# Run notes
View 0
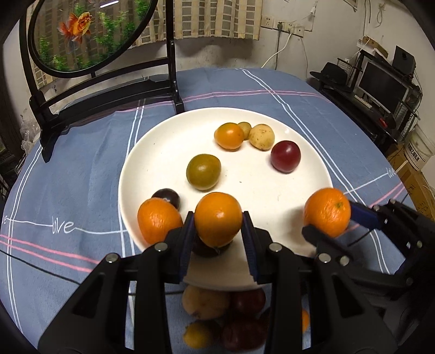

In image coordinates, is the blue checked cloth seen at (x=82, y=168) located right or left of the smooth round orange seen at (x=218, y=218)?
left
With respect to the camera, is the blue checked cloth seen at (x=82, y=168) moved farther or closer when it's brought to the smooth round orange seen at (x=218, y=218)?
closer
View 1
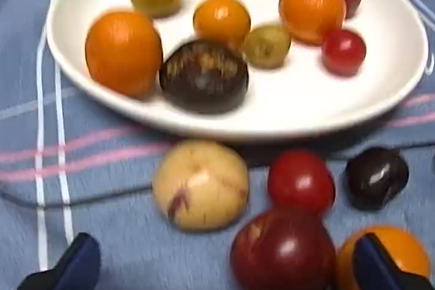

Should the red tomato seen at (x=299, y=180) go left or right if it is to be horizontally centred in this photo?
left
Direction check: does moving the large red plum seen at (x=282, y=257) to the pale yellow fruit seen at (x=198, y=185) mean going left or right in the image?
left
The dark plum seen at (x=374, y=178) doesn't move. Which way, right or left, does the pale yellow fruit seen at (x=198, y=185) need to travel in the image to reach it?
right
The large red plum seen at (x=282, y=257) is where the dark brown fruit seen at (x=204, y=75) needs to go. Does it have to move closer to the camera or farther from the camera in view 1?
closer
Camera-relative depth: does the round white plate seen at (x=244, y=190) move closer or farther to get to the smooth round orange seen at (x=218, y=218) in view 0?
closer
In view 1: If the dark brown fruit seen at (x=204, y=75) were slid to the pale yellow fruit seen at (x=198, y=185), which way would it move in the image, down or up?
down
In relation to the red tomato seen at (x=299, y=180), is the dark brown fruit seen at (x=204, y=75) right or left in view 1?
left
